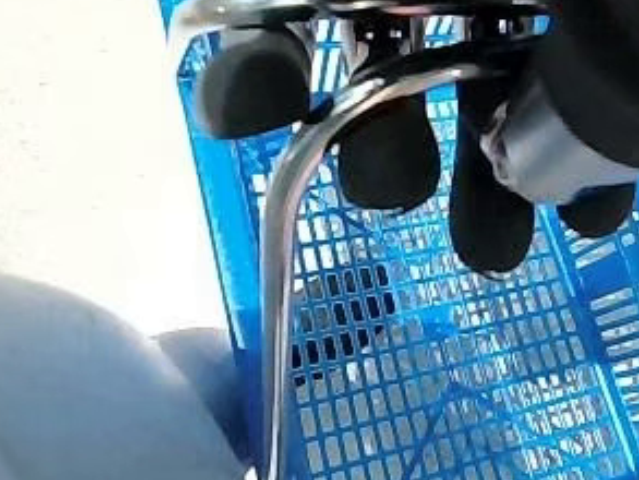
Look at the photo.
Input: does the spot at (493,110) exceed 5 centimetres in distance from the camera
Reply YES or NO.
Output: YES
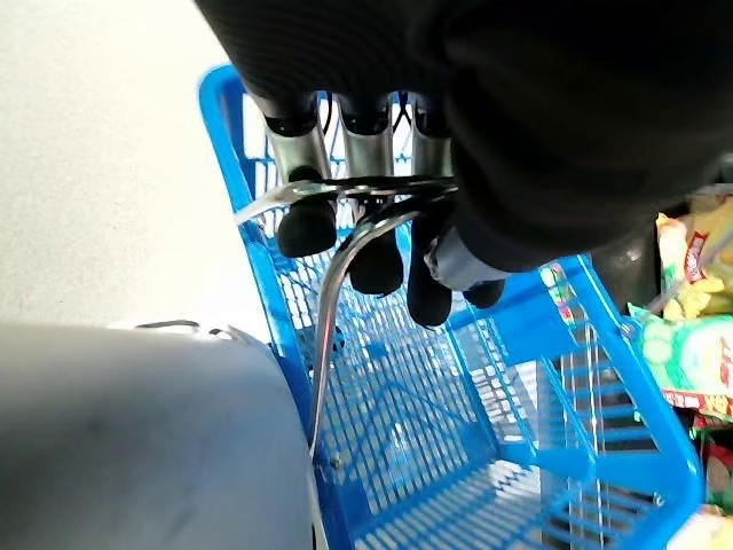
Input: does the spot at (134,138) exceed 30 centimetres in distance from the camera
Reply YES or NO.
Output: YES
